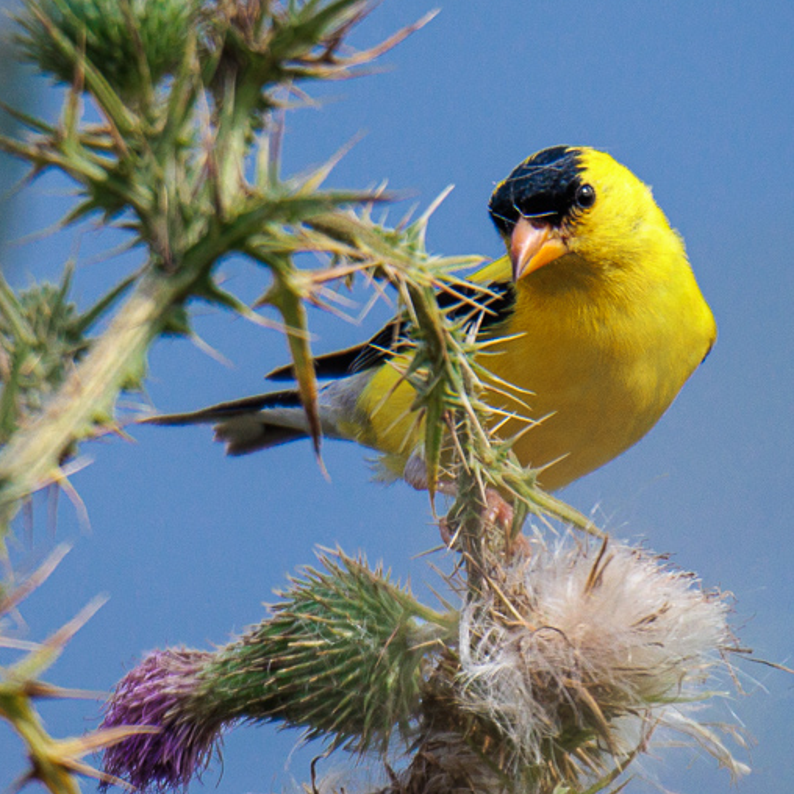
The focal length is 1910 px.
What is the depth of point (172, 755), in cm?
39.1
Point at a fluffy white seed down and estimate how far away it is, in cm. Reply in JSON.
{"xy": [591, 647], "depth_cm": 35.9}
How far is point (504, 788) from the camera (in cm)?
36.7
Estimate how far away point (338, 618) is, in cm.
36.5
